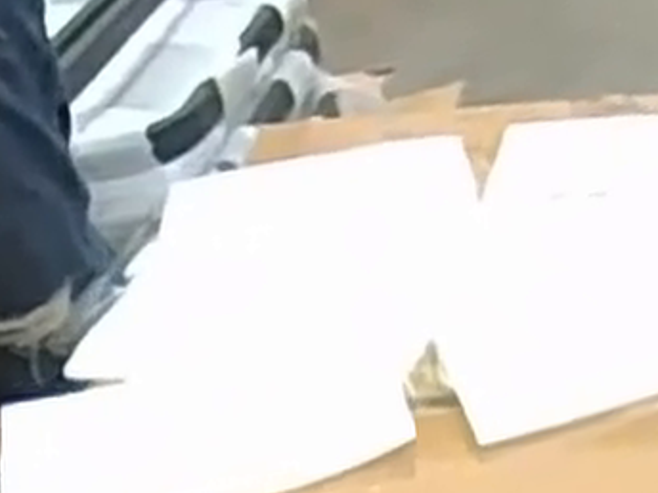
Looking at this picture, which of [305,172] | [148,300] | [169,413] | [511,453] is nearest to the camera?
[511,453]

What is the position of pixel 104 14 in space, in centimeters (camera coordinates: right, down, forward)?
(-24.5, -25.5, 170.5)

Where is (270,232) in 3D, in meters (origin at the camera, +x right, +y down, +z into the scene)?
(-0.026, -0.007, 0.699)

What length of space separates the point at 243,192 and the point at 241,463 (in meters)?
0.219

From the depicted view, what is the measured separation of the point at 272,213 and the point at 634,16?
6.485ft

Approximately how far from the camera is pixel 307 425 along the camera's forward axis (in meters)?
0.562

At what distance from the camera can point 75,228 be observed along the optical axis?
0.983 metres

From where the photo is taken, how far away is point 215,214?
0.726m

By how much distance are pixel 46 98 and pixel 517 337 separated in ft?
1.521

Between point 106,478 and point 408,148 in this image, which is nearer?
point 106,478

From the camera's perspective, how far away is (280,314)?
63.2cm

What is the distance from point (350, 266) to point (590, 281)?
0.107 metres

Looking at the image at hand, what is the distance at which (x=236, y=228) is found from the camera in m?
0.710

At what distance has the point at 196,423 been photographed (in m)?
0.573

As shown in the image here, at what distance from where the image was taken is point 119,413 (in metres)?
0.583

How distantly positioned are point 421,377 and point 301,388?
4.7 cm

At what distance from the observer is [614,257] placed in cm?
62.7

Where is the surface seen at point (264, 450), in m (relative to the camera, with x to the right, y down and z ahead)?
(-0.023, 0.073, 0.554)

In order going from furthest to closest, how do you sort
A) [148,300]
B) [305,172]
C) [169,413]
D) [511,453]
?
[305,172]
[148,300]
[169,413]
[511,453]

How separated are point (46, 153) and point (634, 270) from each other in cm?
45.9

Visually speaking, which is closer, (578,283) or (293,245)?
(578,283)

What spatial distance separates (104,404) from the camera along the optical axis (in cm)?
59.0

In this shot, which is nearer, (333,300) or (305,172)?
(333,300)
